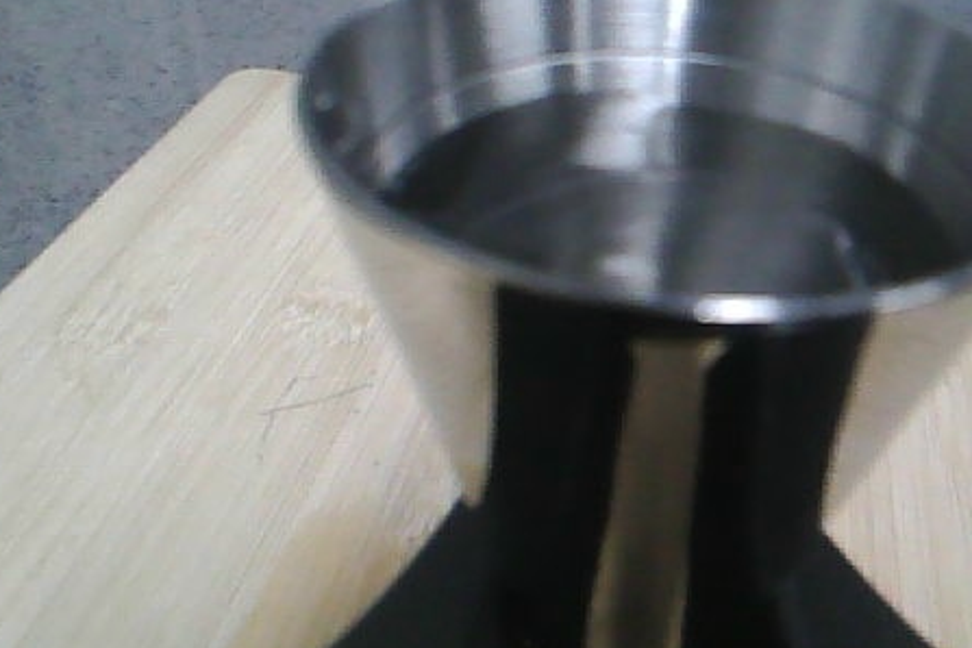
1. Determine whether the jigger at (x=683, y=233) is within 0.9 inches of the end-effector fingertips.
no
